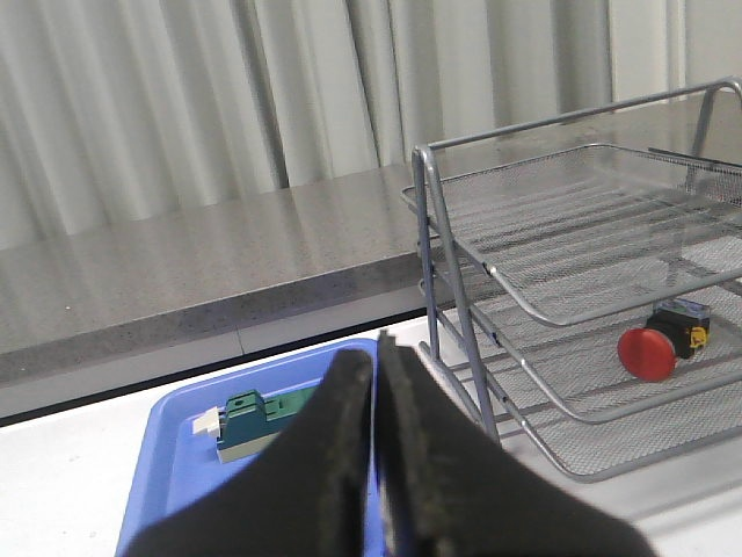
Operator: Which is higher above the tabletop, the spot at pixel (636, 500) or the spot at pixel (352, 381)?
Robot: The spot at pixel (352, 381)
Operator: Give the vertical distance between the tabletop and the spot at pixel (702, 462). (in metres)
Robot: 0.000 m
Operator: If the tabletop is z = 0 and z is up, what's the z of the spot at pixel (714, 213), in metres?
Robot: 0.151 m
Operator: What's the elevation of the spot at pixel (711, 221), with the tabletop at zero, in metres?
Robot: 0.144 m
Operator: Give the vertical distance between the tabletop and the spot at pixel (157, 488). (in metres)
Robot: 0.016 m
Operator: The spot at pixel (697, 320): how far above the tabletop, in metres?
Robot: 0.127 m
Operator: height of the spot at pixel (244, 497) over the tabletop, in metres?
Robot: 0.317 m
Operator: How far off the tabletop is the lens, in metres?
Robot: 0.364 m
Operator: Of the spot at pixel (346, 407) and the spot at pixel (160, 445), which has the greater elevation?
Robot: The spot at pixel (346, 407)
